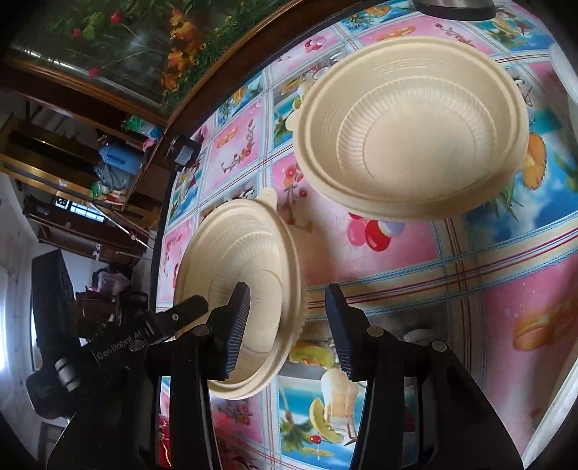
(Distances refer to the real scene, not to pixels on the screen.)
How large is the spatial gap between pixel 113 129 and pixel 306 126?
1.515 metres

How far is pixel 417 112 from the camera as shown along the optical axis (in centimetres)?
12.4

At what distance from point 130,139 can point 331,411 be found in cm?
161.3

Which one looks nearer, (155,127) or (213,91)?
(213,91)

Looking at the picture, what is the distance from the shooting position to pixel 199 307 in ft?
0.544

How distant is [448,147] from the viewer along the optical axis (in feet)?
0.349

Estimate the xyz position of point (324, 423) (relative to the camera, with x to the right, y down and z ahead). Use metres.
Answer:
(0.027, 0.127, 0.110)

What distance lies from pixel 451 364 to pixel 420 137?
0.136m

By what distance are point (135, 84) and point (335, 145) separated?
136.9cm

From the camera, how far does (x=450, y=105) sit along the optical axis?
0.342 ft

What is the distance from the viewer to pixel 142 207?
173.7 centimetres

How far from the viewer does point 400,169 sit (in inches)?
5.03

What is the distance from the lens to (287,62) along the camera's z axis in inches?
10.64

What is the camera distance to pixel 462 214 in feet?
0.311

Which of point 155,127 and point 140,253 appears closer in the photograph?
point 155,127

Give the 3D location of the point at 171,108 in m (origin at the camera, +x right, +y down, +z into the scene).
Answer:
(-0.667, -0.747, 1.020)

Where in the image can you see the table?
[505,282]
